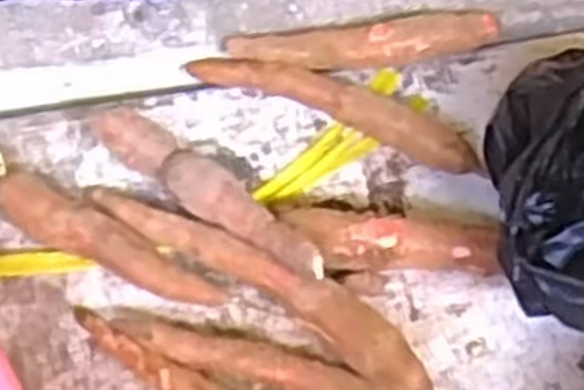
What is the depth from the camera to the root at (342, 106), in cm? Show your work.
Edges: (192, 62), (478, 169)
Actual size across the view ≈ 21.2 cm
Apparent size = √((478 - 192)² + (169 - 62)²) = 305 px
Focal length ≈ 1050 px
Distance = focal length × actual size / apparent size = 1050 × 21.2 / 305 = 73.0 cm
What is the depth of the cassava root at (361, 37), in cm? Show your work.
Edges: (228, 56), (500, 21)
Actual size across the view ≈ 19.9 cm
Apparent size = √((500 - 228)² + (56 - 21)²) = 274 px
Distance = focal length × actual size / apparent size = 1050 × 19.9 / 274 = 76.3 cm
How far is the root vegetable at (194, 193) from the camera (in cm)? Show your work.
Edges: (89, 117), (324, 262)
Actual size across the view ≈ 17.4 cm
Apparent size = √((324 - 89)² + (262 - 117)²) = 276 px
Distance = focal length × actual size / apparent size = 1050 × 17.4 / 276 = 66.2 cm
